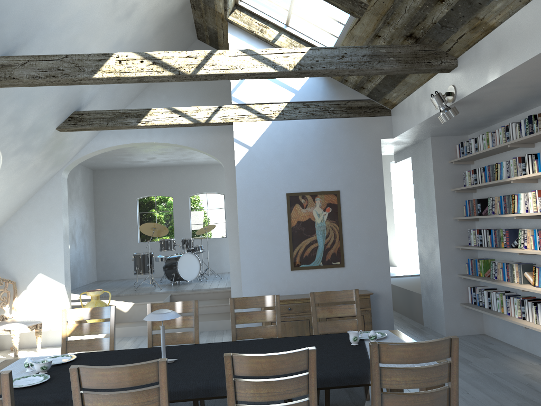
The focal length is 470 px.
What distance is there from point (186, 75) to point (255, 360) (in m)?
2.97

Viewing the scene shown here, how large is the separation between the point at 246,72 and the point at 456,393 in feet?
10.6

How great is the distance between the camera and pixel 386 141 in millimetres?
6725

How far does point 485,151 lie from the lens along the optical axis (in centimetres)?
561

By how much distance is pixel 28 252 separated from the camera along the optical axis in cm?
730

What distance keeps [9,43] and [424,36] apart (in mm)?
3860

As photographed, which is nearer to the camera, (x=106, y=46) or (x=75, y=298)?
(x=106, y=46)

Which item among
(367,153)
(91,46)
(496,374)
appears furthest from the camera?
(367,153)

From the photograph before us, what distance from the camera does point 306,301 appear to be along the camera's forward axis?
598 centimetres

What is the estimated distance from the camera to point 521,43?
11.8ft

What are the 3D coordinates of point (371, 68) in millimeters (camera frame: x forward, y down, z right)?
(4530, -1300, 973)

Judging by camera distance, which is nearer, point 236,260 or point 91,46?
point 91,46

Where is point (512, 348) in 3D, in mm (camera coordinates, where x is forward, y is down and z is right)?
(5673, 1762, 2933)

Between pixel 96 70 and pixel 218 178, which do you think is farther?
pixel 218 178

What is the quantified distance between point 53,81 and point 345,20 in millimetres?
3304

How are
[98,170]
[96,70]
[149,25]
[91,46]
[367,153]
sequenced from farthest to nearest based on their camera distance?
[98,170] > [367,153] > [149,25] > [91,46] > [96,70]

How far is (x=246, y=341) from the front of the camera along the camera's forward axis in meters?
3.69

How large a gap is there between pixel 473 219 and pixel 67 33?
217 inches

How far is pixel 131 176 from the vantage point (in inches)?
495

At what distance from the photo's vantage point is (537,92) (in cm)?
450

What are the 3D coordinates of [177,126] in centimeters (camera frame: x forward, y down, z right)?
(644, -106, -128)

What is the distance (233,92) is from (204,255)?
274 inches

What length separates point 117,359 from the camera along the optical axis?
3377 millimetres
